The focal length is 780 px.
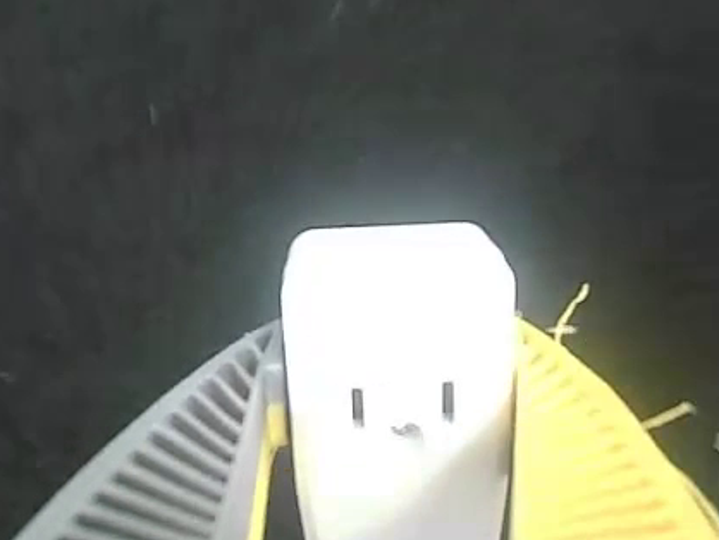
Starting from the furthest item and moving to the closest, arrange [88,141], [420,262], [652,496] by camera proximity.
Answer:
[88,141] > [420,262] > [652,496]

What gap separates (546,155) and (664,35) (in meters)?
0.03

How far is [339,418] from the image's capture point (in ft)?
0.37

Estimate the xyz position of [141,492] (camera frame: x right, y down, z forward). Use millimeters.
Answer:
(-24, 25, 91)

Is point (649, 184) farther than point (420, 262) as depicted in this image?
Yes

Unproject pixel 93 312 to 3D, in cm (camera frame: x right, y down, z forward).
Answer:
(-4.7, 0.7, 14.2)

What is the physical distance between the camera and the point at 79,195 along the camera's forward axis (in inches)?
5.36

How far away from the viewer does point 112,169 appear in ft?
0.44

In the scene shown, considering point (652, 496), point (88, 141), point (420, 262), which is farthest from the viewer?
point (88, 141)

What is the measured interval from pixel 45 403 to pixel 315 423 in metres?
0.06

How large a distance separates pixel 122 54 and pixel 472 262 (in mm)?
68

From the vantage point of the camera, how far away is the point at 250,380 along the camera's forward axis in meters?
0.11

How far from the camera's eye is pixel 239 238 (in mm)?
139

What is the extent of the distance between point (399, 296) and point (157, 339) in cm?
5.6

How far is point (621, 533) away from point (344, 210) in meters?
0.07

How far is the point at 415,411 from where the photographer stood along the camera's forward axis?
11.4 cm

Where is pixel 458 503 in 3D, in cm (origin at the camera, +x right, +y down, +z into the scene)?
(1.5, 3.6, 12.2)

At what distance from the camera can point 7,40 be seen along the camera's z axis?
0.13 m

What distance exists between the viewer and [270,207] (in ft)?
0.45

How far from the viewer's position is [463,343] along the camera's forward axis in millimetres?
111

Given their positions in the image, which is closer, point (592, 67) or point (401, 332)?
point (401, 332)

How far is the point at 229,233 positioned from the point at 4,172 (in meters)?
0.04
